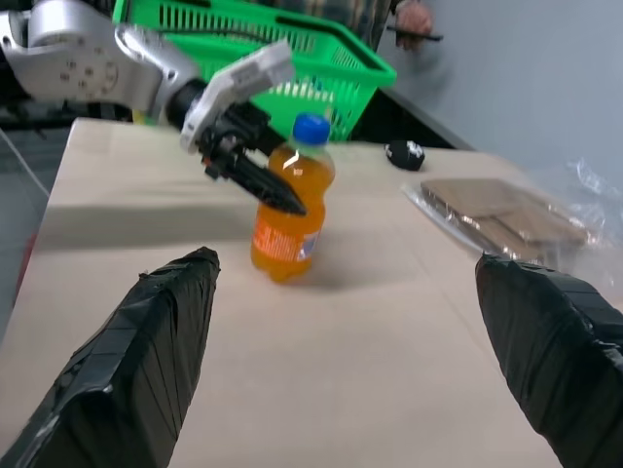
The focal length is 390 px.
**Estimate how far from the lens the point at <405, 276> is. Use cm. Tell me briefly.**
Approximately 41.5 cm.

**Which is closer: the point at <35, 15>, the point at <505, 185>? Tell me briefly.**
I'd say the point at <35, 15>.

**Taking depth into account, what's the distance between the point at <405, 276> and the point at <159, 115>? Use cm. Tell me briefly.**
~29.0 cm

**what is distance of the point at <159, 115> to the camera
Use cm. Tell me briefly.**
It's 32.6 cm away.

**Compared with the point at <360, 332>, is the point at <355, 90> farther from the camera?**
Yes.

**Guess how far the point at <367, 253> is from the lens. Use cm. Tell me briefly.**
The point at <367, 253> sits about 43.0 cm away.

**what's the real distance the point at <505, 185> to the point at <355, 90>
Use cm. Tell me briefly.**
Just about 27.1 cm.

